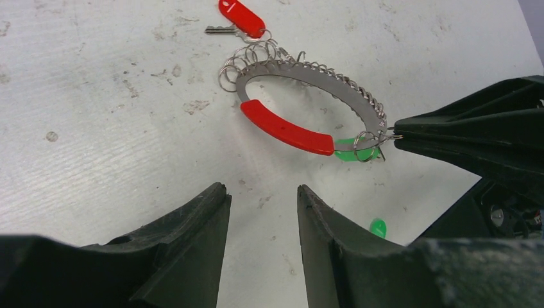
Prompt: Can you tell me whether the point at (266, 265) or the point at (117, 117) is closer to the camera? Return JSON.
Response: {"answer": "point at (117, 117)"}

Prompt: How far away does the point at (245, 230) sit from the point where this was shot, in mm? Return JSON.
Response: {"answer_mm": 235}

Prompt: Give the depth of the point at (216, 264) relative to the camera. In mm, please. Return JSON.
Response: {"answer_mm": 119}

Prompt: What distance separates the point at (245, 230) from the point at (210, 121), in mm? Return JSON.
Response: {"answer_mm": 97}

